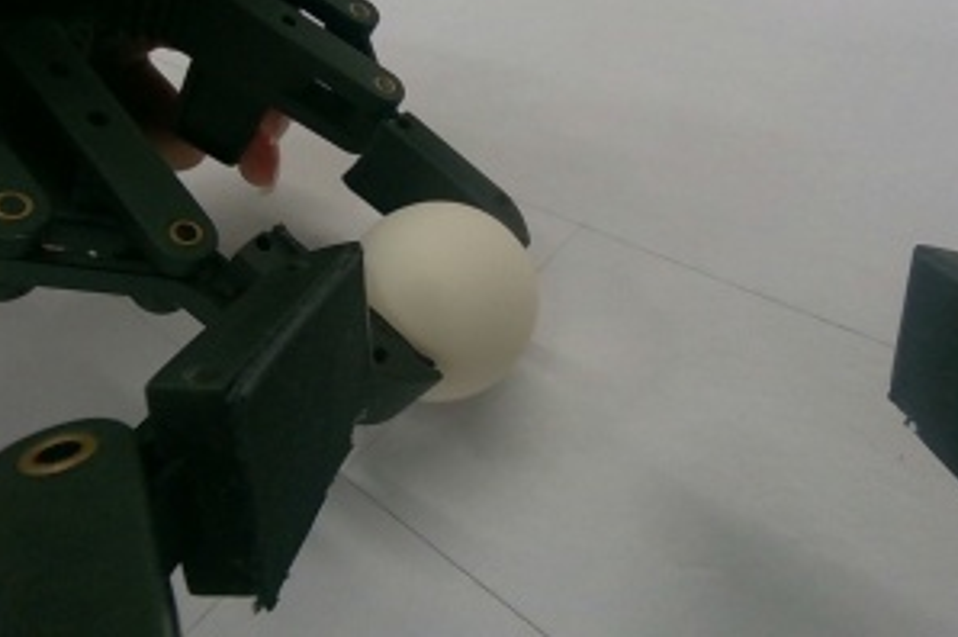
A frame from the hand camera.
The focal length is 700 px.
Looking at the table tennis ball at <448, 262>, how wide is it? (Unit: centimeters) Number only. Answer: 3.0
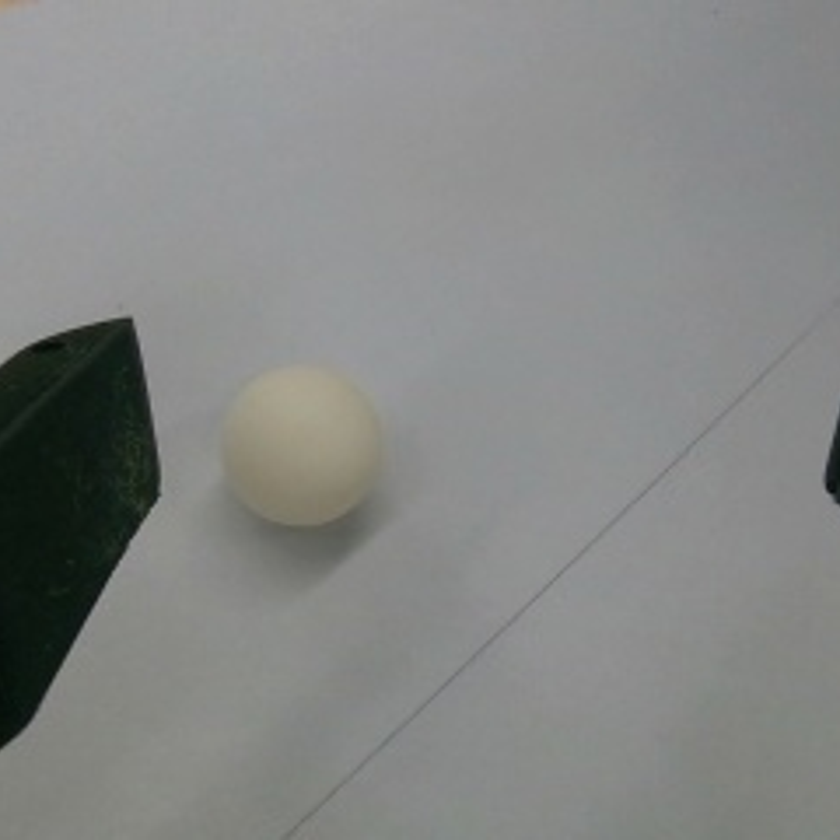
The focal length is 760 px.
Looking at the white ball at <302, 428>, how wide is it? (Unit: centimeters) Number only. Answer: 3.6
